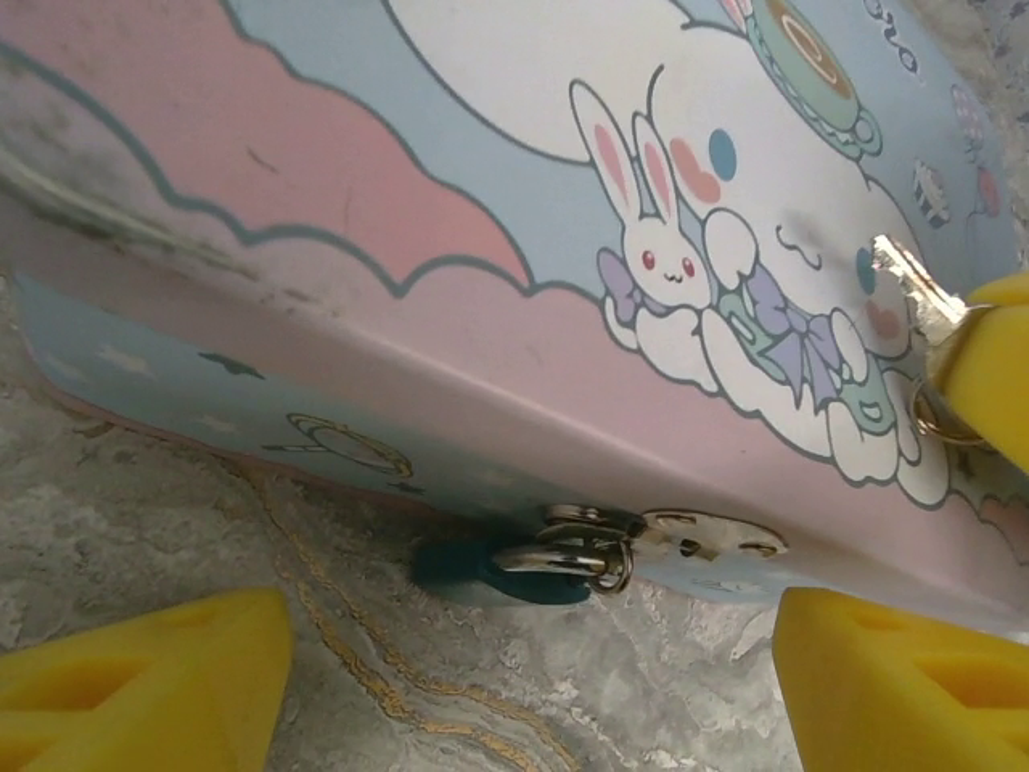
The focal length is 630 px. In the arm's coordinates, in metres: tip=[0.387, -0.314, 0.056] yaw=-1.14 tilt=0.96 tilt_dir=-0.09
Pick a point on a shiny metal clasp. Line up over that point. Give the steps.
Shiny metal clasp: pixel (708, 539)
Going straight down, the gripper lands at: (420, 622)
Error right in the picture ≈ 0.014 m
Error up in the picture ≈ 0.011 m
Picture right, in the arm's axes = (cos(yaw), sin(yaw)) = (cos(-1.14), sin(-1.14)) = (0.418, -0.909)
Picture up, in the arm's axes = (-sin(yaw), cos(yaw)) = (0.909, 0.418)
Move = error right · picture right + error up · picture up = 0.014 · (0.418, -0.909) + 0.011 · (0.909, 0.418) = (0.016, -0.008) m
Goal = tip + move = (0.387, -0.314) + (0.016, -0.008) = (0.403, -0.322) m
Length of the move = √(0.016² + (-0.008)²) = 0.018 m
Lined up before moving (within 0.02 m)? 0.018 < 0.02, so yes
